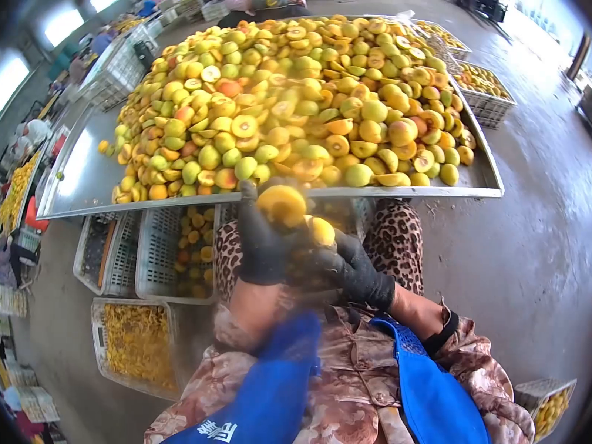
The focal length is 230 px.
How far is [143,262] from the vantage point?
2.299 feet

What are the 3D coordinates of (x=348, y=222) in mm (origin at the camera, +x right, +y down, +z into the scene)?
(211, 3, 904)

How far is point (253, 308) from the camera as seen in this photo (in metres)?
0.301

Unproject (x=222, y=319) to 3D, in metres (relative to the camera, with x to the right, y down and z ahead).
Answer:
(-0.109, 0.145, 0.304)

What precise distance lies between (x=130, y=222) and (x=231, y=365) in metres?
0.926

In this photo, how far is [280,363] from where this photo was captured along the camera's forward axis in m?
0.186

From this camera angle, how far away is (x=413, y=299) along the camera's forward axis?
29.3 centimetres

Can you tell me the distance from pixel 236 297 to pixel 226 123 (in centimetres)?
43.5

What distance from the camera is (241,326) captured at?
0.965 ft

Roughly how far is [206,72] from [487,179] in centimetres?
94.4

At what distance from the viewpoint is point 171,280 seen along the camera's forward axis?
86.9cm

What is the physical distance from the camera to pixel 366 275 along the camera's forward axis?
0.293 m

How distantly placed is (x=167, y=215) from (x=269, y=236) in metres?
0.807

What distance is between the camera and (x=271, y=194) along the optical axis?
0.319 meters

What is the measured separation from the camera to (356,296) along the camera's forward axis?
0.993ft

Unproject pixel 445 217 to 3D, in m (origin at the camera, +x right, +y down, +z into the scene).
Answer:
(0.688, -0.021, 0.881)

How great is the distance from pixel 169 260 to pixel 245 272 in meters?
0.753

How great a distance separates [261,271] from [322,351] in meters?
0.136
